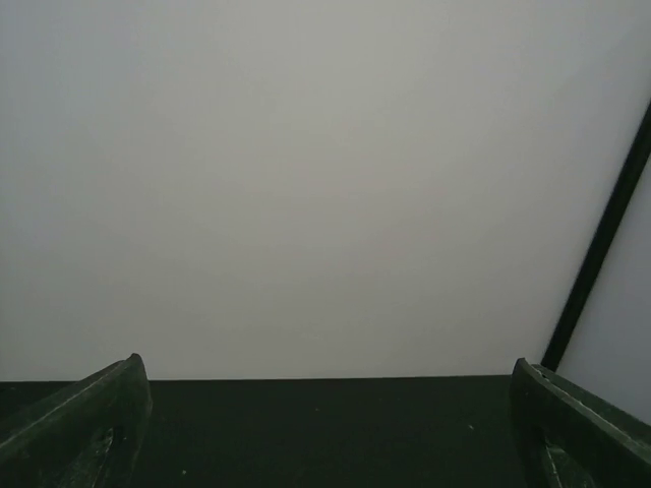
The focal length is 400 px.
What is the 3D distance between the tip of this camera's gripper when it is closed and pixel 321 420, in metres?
0.661

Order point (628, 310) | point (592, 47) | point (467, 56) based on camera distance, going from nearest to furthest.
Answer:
point (467, 56)
point (592, 47)
point (628, 310)

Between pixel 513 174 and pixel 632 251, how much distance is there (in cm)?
32.8

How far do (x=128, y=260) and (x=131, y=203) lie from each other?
0.097 meters

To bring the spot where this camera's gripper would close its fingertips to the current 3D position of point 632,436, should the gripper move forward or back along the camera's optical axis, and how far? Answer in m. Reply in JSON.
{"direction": "back", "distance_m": 0.036}

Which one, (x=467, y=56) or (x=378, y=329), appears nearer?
(x=467, y=56)

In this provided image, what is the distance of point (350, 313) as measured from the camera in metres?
0.812

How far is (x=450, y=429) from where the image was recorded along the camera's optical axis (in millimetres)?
741

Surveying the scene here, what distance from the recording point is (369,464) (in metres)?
0.628

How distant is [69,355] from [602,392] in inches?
42.62

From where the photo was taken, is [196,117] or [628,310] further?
[628,310]

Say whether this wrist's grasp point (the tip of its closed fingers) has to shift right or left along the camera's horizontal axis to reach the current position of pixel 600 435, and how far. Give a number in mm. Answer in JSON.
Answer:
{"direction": "right", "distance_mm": 43}

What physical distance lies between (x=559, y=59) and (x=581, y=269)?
480mm

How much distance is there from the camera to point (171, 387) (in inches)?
27.67

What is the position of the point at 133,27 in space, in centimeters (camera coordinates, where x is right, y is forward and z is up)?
(-26.5, 54.0, 30.0)

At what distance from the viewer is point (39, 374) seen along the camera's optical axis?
2.225ft

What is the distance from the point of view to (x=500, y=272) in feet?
2.902

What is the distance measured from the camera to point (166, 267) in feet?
2.212

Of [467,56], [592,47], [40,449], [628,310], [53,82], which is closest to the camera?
[40,449]

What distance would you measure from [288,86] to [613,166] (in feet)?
2.305

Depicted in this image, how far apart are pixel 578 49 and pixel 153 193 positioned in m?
0.784

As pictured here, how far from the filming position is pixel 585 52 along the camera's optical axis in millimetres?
720

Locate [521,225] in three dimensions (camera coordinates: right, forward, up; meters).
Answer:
(0.415, 0.847, 0.046)

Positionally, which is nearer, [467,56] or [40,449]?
[40,449]

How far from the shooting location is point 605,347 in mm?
877

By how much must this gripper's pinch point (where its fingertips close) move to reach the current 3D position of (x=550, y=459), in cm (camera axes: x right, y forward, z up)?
(4.5, -1.5, -1.0)

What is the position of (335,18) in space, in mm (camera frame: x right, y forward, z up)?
(12, 605, 349)
